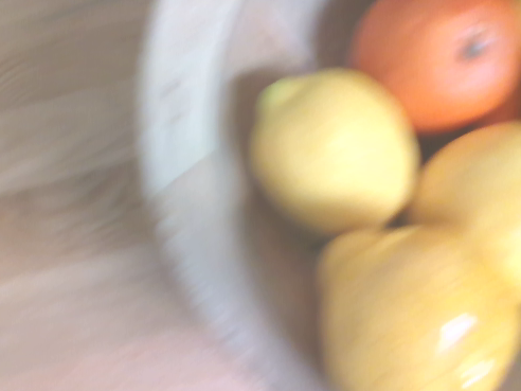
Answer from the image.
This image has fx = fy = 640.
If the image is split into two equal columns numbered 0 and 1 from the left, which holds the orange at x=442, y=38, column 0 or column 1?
column 1

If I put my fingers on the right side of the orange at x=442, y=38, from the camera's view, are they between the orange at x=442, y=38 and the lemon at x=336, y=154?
no

